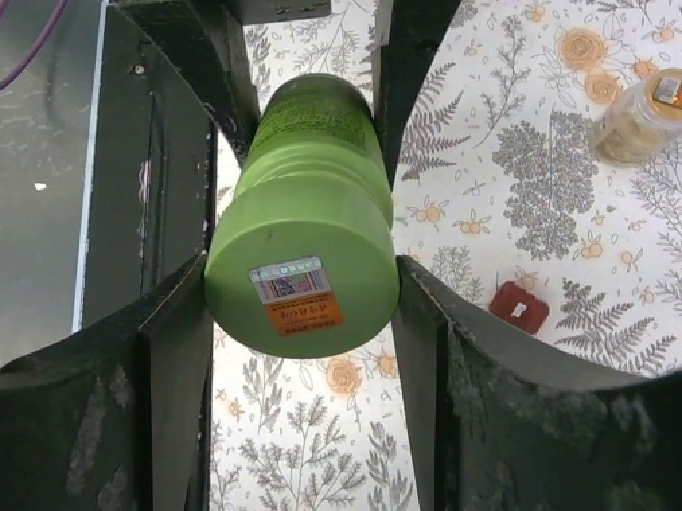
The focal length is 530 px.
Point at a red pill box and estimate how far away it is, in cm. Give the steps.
Location: (517, 305)
Endpoints: (496, 293), (542, 323)
Apparent size = sqrt((542 - 496)^2 + (323 - 293)^2) = 55 px
Physical size ≈ 4.0 cm
Distance from the camera = focal length * physical size / apparent size = 530 * 4.0 / 55 = 38.5 cm
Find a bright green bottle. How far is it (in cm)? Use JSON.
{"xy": [301, 277], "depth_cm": 12.8}
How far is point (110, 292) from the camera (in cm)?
48.9
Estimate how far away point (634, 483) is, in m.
0.042
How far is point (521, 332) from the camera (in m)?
0.090
